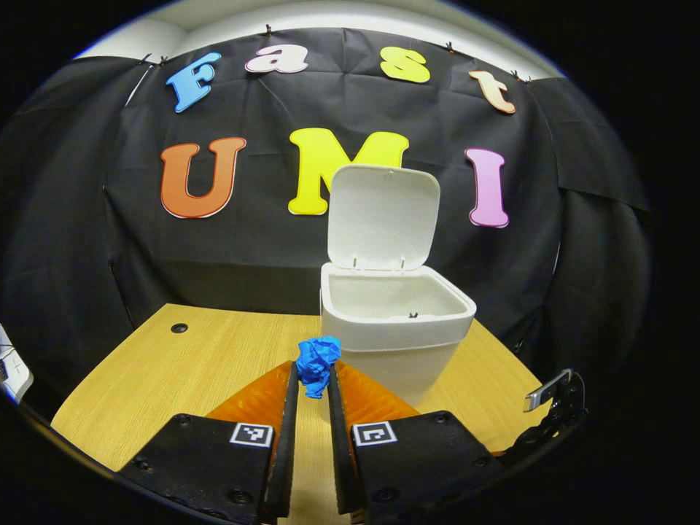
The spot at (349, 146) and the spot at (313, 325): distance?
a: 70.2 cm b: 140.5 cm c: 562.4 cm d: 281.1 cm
a: 70.2 cm
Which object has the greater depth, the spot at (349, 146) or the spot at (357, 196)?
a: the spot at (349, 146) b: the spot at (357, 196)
a: the spot at (349, 146)
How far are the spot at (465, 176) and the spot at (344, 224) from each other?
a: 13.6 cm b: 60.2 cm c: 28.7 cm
b: 60.2 cm
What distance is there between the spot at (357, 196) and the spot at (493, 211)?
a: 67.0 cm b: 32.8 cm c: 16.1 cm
a: 67.0 cm
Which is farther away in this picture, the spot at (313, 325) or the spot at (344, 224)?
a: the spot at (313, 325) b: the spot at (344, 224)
a: the spot at (313, 325)
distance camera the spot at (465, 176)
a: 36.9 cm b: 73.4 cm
b: 73.4 cm
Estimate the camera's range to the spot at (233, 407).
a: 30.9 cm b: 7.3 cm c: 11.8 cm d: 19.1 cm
b: 7.3 cm
